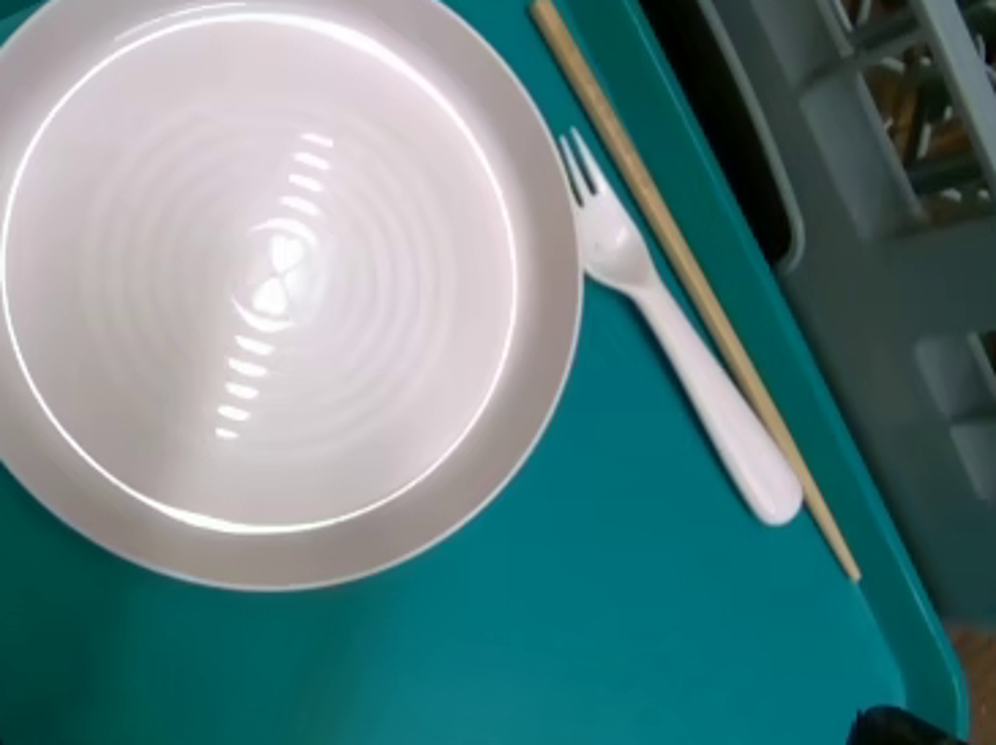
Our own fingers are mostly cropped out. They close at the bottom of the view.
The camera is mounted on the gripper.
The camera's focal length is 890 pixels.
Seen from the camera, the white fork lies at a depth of 298mm.
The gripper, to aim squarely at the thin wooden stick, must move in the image up.
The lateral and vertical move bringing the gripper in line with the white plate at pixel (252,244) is 51mm left and 4mm up.
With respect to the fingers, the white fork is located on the right.
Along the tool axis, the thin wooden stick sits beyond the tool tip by 249mm.
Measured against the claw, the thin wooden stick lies right.
